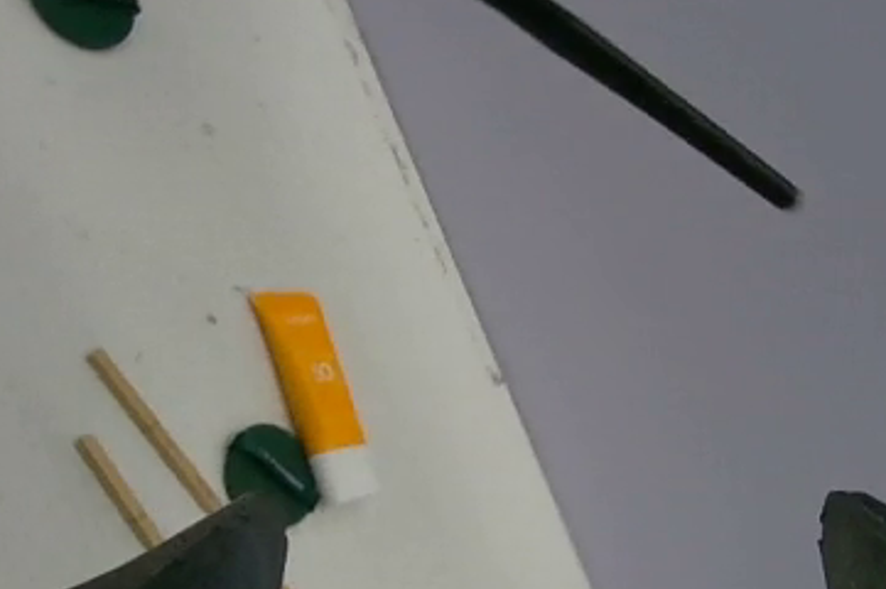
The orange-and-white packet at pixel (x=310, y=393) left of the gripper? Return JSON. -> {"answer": true}
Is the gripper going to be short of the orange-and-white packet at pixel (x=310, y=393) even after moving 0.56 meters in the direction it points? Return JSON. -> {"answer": false}
